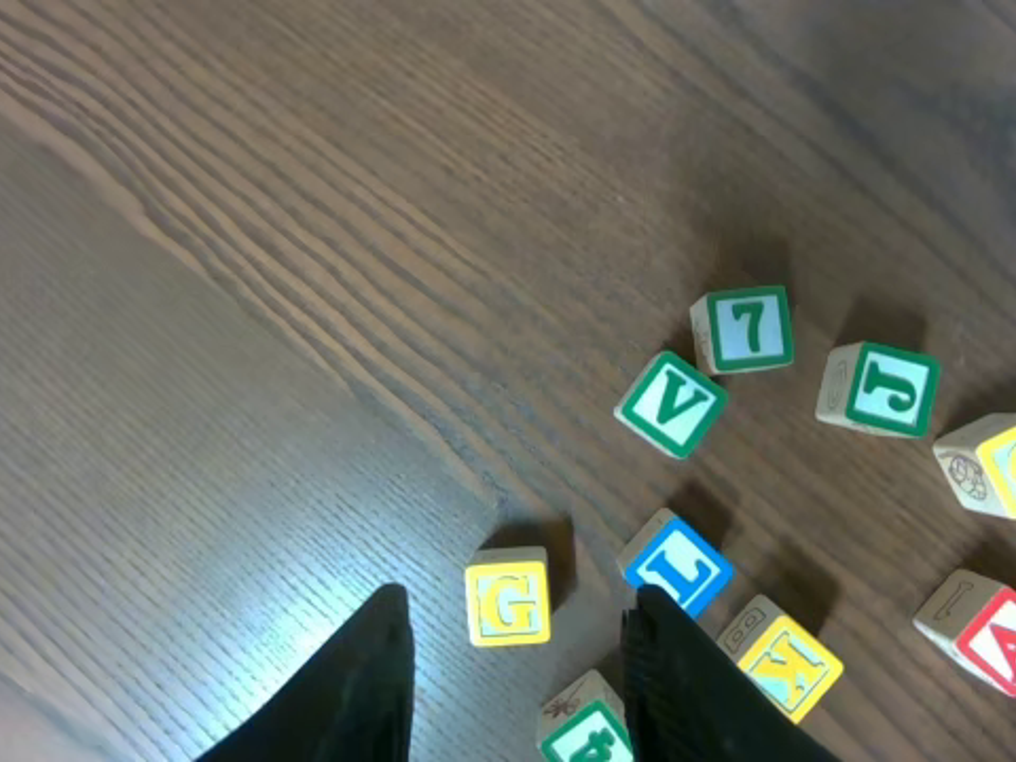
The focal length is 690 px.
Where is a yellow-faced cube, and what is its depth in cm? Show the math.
Position in the image: (504, 572)
Opposite edges: (466, 600), (546, 594)
Apparent size = √((546 − 466)² + (600 − 594)²) = 80 px
Real size ≈ 3.0 cm
Depth = focal length × real size / apparent size = 690 × 3.0 / 80 = 25.9 cm
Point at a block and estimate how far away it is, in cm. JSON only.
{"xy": [1004, 456], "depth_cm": 24.7}
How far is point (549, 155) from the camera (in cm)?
29.4
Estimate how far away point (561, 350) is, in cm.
28.9
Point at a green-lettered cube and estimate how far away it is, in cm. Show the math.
Position in the image: (674, 401)
Opposite edges: (646, 440), (696, 371)
Apparent size = √((696 − 646)² + (440 − 371)²) = 85 px
Real size ≈ 3.1 cm
Depth = focal length × real size / apparent size = 690 × 3.1 / 85 = 25.2 cm
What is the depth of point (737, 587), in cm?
28.0
